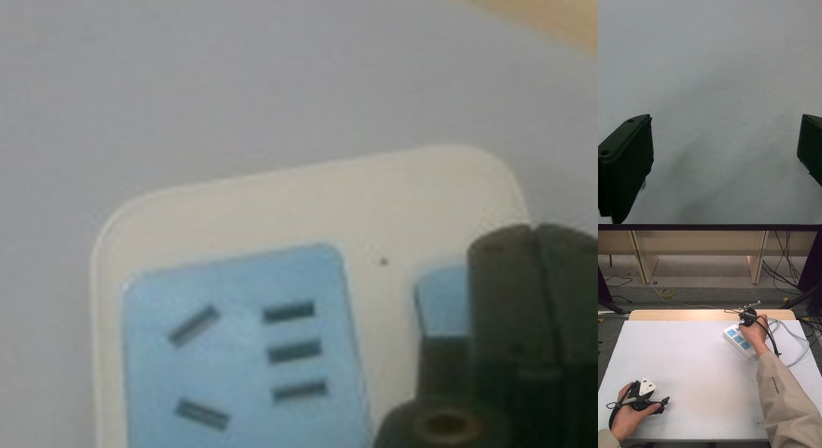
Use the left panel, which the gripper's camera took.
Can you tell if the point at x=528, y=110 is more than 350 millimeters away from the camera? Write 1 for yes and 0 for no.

0

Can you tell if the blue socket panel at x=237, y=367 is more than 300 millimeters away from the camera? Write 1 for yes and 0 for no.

0

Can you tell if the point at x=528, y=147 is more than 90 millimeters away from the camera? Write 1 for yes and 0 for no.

1

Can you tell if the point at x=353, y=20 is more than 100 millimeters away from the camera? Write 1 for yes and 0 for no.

1

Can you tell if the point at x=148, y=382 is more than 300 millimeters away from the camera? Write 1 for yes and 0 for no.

0

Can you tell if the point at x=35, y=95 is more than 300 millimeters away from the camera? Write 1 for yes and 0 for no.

0

